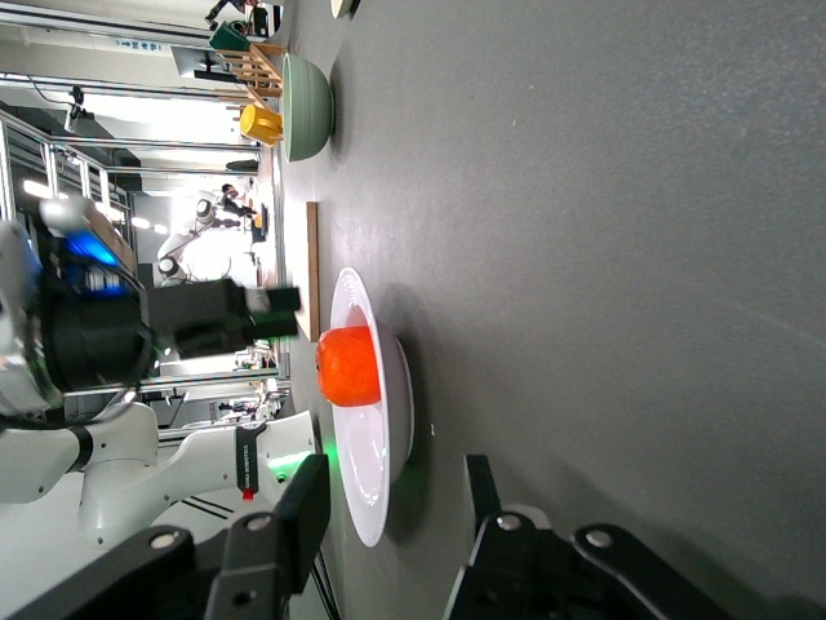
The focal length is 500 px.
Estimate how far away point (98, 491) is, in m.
0.803
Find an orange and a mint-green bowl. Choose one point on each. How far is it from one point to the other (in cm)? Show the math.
Orange: at (345, 355), depth ≈ 38.3 cm
Mint-green bowl: at (307, 96), depth ≈ 60.5 cm
Offset in the image plane ≈ 30.6 cm
Depth offset = 60.5 − 38.3 = 22.2 cm
Straight-line distance = √(offset in the image plane² + depth offset²) = √(30.6² + 22.2²) = 37.8 cm
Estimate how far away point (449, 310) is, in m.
0.296
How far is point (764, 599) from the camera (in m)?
0.117
